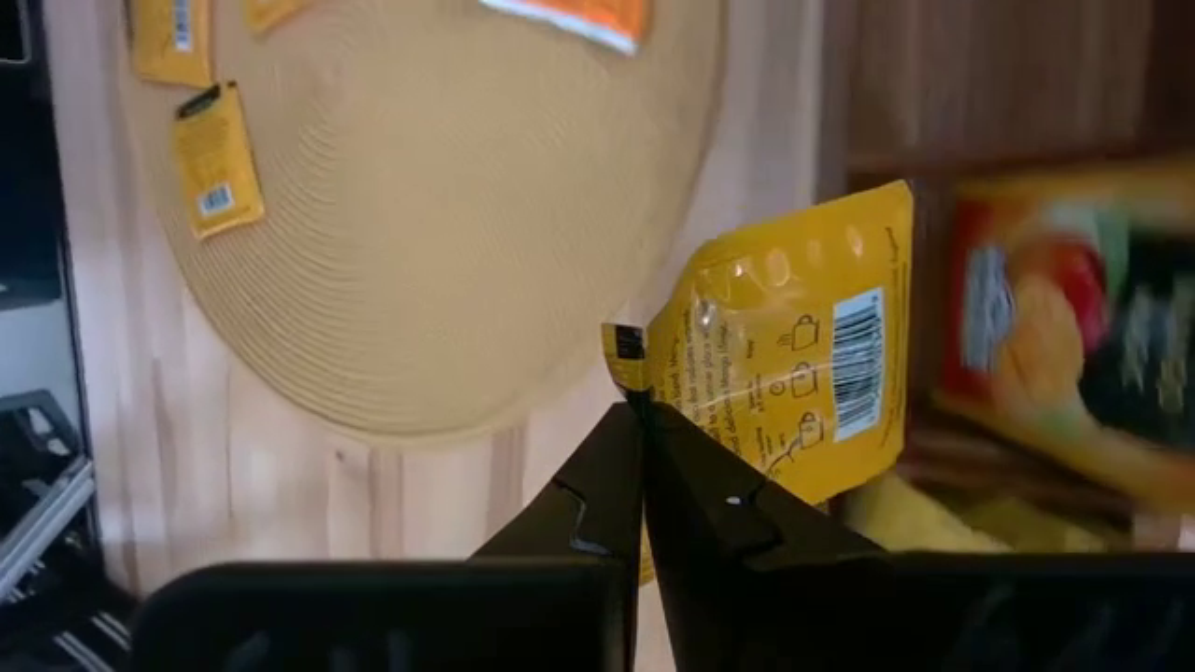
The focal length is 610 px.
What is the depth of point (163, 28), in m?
0.331
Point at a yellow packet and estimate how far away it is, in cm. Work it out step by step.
Position in the image: (213, 157)
Edges: (200, 95), (229, 226)
Size in pixels = √((229 − 200)² + (226 − 95)²) = 134 px
Actual size ≈ 7.4 cm
Distance from the camera = focal length × actual size ÷ size in pixels = 610 × 7.4 ÷ 134 = 33.7 cm
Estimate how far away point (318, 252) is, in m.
0.314
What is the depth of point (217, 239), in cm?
35.2
